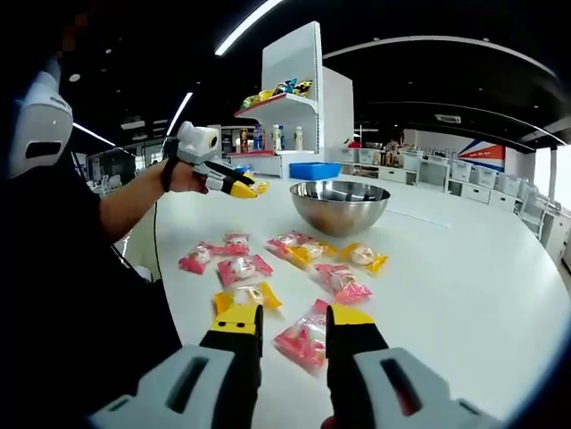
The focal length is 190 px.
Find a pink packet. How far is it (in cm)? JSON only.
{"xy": [303, 343], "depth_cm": 13.6}
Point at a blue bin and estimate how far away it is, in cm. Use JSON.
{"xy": [313, 170], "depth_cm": 100.8}
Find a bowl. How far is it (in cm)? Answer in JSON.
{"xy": [339, 213], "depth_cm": 28.9}
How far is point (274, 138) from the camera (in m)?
1.144
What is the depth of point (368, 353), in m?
0.056
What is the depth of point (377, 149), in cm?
235.3
